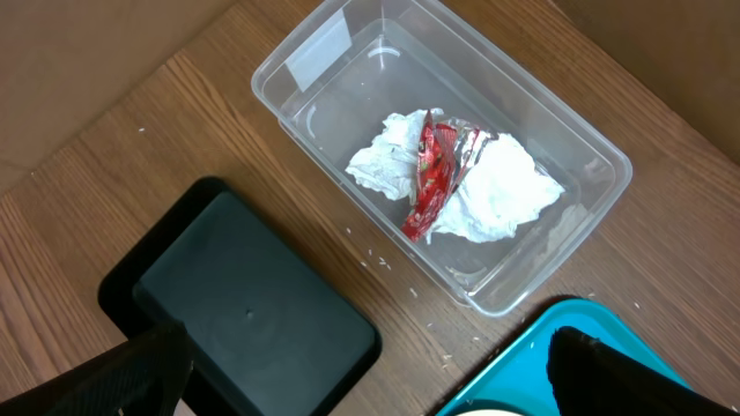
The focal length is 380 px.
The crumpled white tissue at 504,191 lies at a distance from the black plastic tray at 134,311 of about 43.5 centimetres.
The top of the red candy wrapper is 8.1 centimetres above the table.
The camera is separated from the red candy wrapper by 36.9 centimetres.
